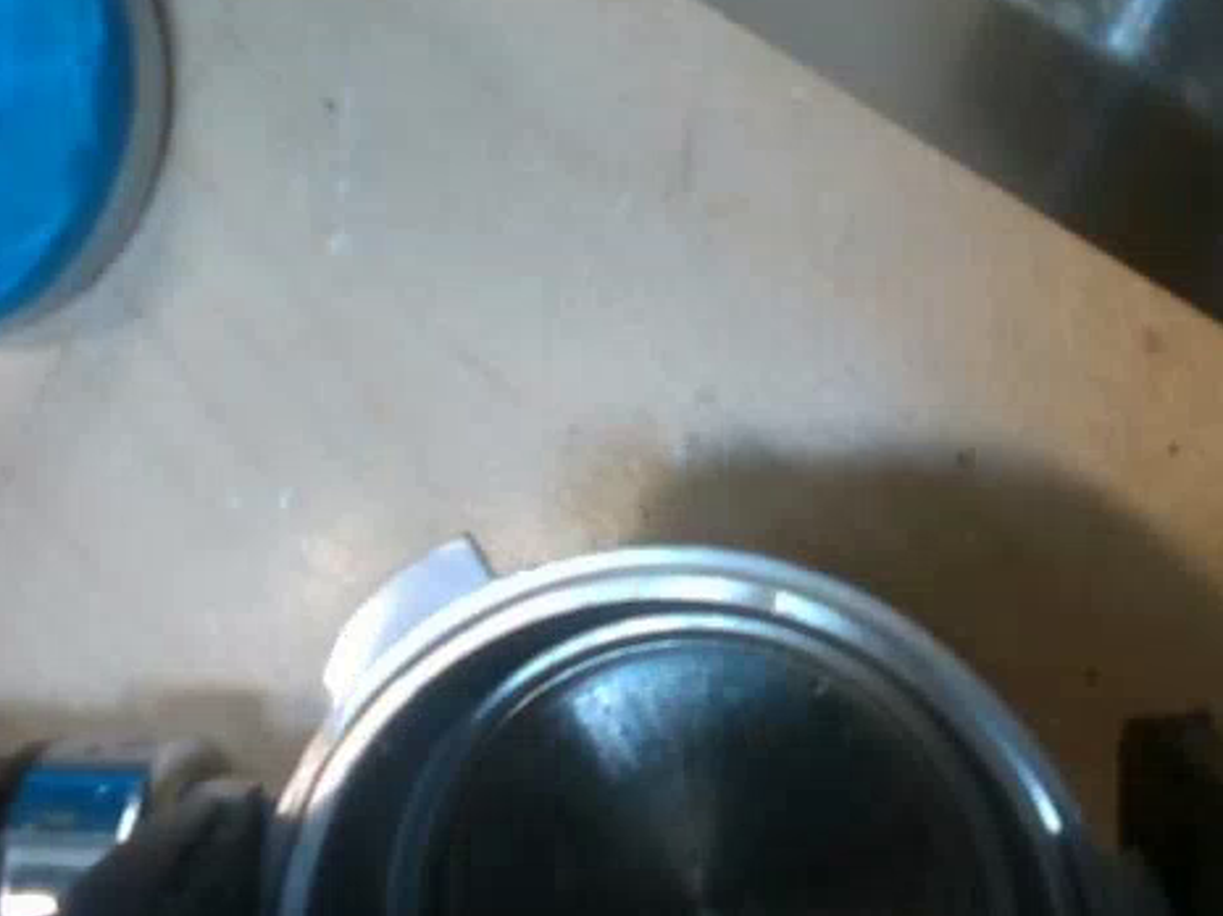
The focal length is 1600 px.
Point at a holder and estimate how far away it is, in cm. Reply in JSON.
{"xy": [693, 856], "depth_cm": 11.9}
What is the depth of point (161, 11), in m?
0.15
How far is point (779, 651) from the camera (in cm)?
11.6
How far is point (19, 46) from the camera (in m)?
0.14
